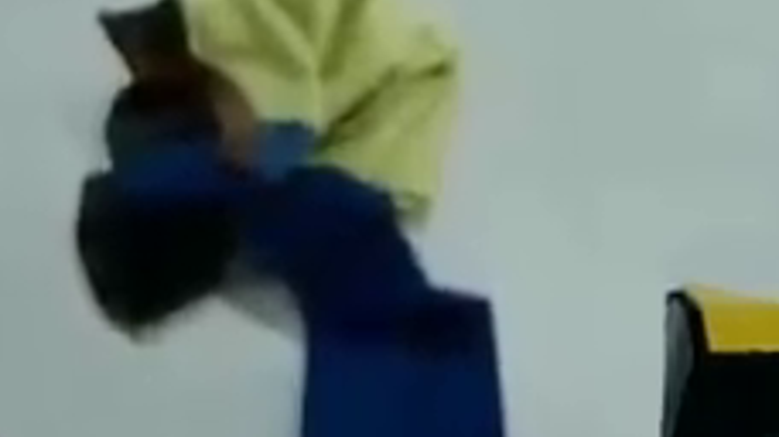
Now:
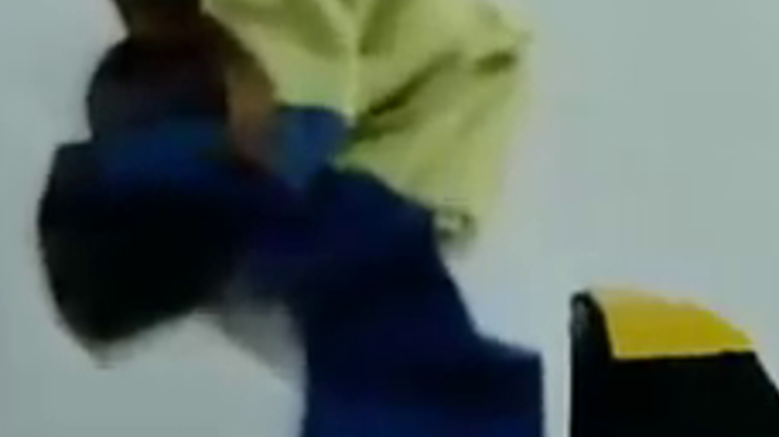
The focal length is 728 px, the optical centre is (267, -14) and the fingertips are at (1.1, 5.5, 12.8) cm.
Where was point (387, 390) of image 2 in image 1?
[369, 338]
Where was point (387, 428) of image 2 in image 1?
[373, 368]
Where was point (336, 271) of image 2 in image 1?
[317, 248]
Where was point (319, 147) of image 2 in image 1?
[294, 153]
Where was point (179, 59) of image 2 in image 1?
[177, 96]
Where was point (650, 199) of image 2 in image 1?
[570, 172]
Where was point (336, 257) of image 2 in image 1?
[316, 237]
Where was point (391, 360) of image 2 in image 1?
[368, 313]
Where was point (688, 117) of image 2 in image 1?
[600, 102]
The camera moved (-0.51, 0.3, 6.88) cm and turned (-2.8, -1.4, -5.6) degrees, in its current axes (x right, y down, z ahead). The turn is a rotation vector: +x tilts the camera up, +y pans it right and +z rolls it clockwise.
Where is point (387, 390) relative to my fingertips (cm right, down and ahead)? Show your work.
Match in image 1: (369, 338)
Lens distortion: too large to triangulate
Estimated depth: about 20.4 cm
Right of the camera: about 3.8 cm
Down from the camera: about 12.9 cm
From the fingertips = (right, down, depth) - fingertips = (3.8, 12.9, 20.4) - (1.1, 5.5, 12.8) = (2.7, 7.4, 7.6) cm
Between the fingers? no
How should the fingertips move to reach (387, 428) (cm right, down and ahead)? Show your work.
Match in image 1: (373, 368)
Lens distortion: too large to triangulate
Estimated depth: about 19.4 cm
Right of the camera: about 3.7 cm
Down from the camera: about 13.8 cm
From the fingertips = (right, down, depth) - fingertips = (3.7, 13.8, 19.4) - (1.1, 5.5, 12.8) = (2.6, 8.3, 6.6) cm
Between the fingers? no
